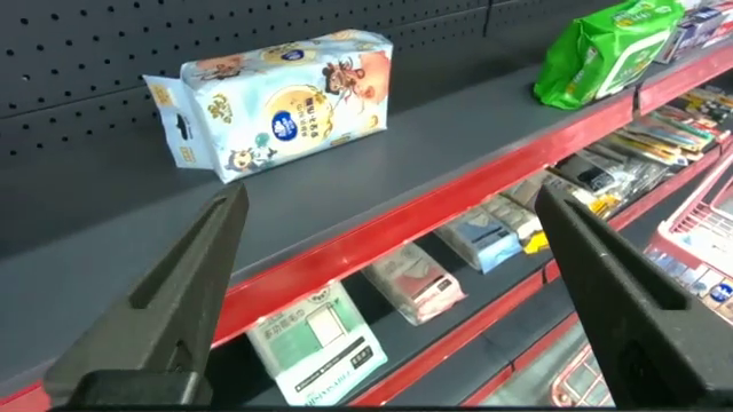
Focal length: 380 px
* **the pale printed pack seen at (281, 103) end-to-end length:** 10.2 inches.
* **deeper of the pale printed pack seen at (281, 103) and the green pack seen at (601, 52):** The green pack.
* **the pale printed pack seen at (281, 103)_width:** 4.7 inches.
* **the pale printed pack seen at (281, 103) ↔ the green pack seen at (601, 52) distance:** 15.2 inches.
